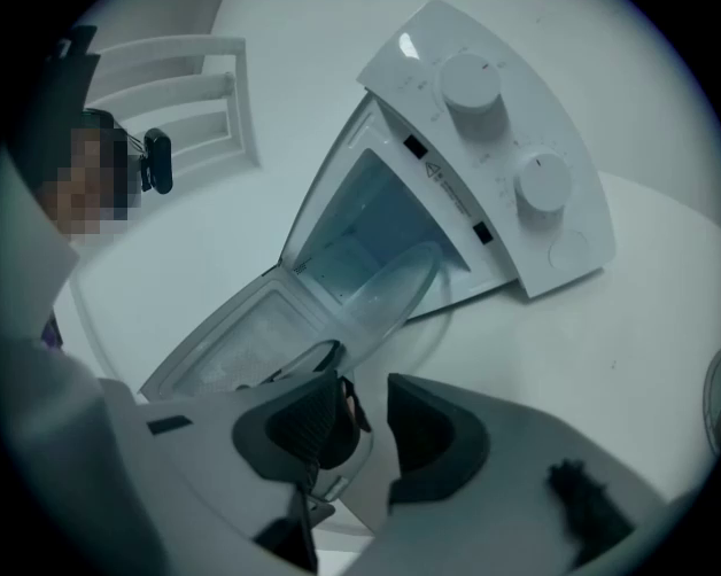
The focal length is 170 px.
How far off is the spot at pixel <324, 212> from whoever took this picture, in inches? 8.8
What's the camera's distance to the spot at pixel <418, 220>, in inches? 15.7
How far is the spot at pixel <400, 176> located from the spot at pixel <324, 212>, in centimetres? 11.5
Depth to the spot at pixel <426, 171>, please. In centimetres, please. 13.6
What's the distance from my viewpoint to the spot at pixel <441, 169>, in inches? 5.0
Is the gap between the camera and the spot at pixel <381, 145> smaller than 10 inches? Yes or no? Yes.
